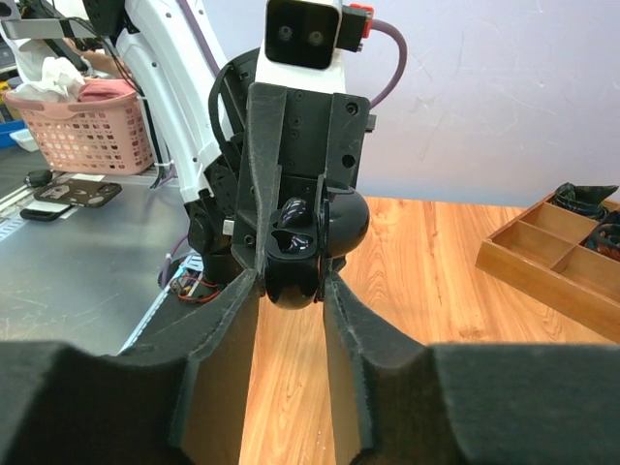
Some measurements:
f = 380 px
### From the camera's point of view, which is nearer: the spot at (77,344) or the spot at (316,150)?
the spot at (316,150)

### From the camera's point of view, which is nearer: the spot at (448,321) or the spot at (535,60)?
the spot at (448,321)

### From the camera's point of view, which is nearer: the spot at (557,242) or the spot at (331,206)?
the spot at (331,206)

